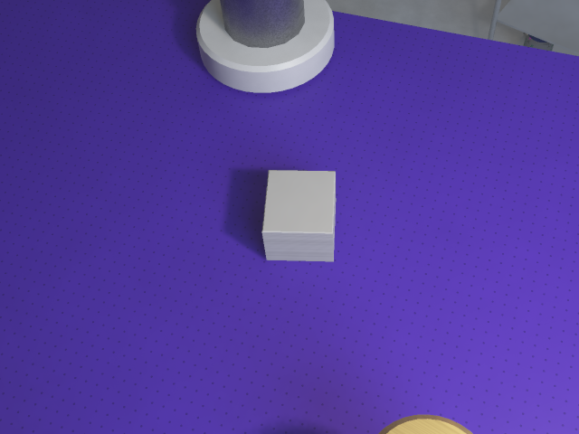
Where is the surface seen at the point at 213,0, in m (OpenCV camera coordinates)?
(-0.076, -0.218, 0.745)

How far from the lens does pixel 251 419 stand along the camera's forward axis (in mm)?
530

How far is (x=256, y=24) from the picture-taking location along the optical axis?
67.9 centimetres

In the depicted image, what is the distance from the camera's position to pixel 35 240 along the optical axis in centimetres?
63.2

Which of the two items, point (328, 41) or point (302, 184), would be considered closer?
point (302, 184)

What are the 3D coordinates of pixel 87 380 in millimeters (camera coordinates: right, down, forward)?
(-151, 122, 556)

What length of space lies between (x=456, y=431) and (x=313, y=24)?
44.0 centimetres

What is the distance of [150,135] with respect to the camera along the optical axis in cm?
69.3

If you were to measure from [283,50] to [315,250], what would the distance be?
0.707ft

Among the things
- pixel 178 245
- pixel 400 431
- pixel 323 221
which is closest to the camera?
pixel 400 431

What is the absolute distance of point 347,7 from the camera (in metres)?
2.168

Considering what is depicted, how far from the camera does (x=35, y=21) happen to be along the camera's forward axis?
79.7cm

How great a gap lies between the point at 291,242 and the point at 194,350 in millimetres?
111

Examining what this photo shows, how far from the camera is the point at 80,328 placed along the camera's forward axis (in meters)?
0.581

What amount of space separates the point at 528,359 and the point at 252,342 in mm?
206

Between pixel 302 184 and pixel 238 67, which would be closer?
pixel 302 184

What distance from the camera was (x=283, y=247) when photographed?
58.8cm
